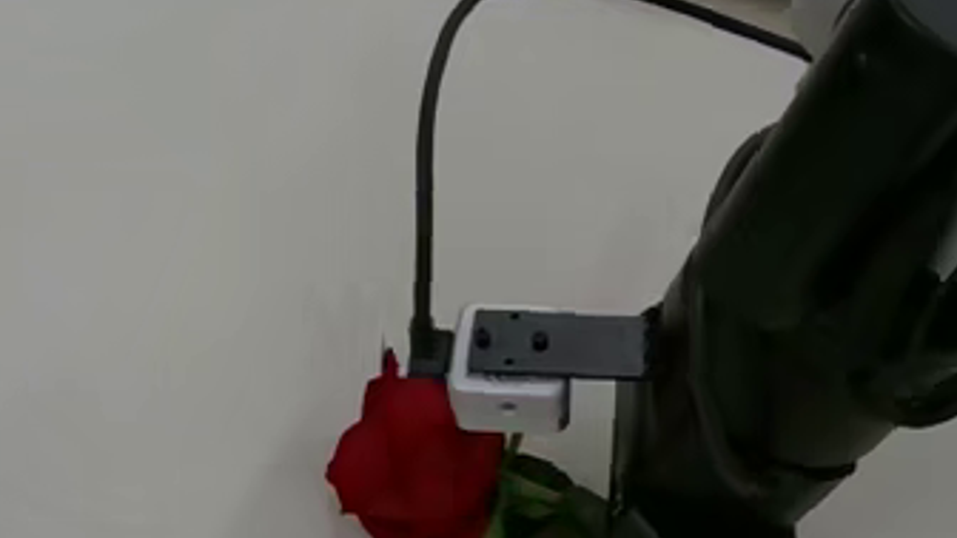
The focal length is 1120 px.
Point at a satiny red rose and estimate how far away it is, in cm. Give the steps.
Position in the image: (408, 471)
Edge pixels: (359, 421), (486, 527)
Size in the image = sqrt((486 - 359)^2 + (527 - 421)^2) = 165 px
Physical size ≈ 6.4 cm
Depth = focal length * physical size / size in the image = 1120 * 6.4 / 165 = 43.4 cm
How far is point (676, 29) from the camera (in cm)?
69.7
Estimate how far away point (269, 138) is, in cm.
58.2
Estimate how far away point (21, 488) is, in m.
0.45
